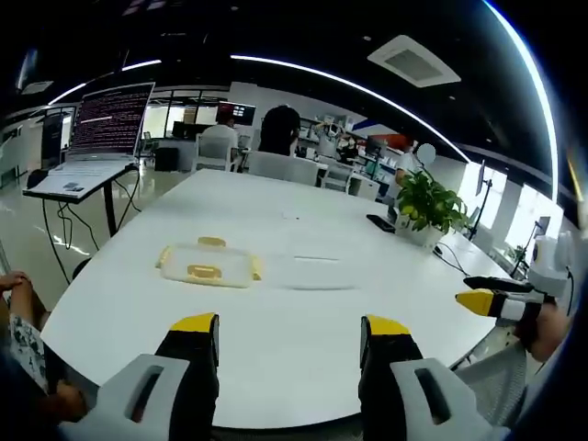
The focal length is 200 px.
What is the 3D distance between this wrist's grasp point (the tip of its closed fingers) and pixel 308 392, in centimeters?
15.9

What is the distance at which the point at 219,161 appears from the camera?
2208 mm

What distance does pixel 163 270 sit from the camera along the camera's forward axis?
295 millimetres

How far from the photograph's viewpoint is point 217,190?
76.2 cm

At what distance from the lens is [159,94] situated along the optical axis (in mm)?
3735

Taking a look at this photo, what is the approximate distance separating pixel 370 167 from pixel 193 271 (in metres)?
4.824

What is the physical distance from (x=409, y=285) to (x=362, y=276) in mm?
150

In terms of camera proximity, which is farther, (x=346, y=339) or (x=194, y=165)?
(x=194, y=165)

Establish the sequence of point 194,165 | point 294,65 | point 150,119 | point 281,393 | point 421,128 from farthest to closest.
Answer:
1. point 421,128
2. point 150,119
3. point 294,65
4. point 194,165
5. point 281,393

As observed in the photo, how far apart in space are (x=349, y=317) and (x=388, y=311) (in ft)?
0.316

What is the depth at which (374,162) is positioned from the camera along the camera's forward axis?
4.290m

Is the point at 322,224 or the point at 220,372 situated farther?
the point at 322,224

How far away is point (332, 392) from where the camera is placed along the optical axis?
0.174 m

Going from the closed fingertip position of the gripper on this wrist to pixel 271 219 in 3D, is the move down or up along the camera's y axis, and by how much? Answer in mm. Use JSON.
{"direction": "up", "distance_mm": 79}

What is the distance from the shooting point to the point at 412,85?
256.3 centimetres

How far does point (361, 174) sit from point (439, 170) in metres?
2.767

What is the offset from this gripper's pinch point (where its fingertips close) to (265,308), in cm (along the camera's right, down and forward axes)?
(-3.8, 7.8, 16.8)

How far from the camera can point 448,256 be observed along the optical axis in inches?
27.86

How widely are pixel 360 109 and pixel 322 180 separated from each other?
12.079 ft

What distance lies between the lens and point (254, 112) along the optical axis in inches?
116.87

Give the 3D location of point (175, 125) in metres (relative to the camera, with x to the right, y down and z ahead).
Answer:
(-3.233, -2.848, 4.129)

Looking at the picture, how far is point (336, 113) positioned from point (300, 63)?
2.500 meters

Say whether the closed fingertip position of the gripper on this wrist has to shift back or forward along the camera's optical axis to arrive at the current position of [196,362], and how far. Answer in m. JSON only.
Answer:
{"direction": "back", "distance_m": 0.066}

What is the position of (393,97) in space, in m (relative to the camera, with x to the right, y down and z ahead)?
(2.331, -2.967, 3.232)

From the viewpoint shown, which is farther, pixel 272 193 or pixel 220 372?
pixel 272 193

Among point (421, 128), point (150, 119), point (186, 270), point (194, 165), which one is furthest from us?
point (421, 128)

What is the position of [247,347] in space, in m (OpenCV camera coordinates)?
(-0.058, 0.158, 0.218)
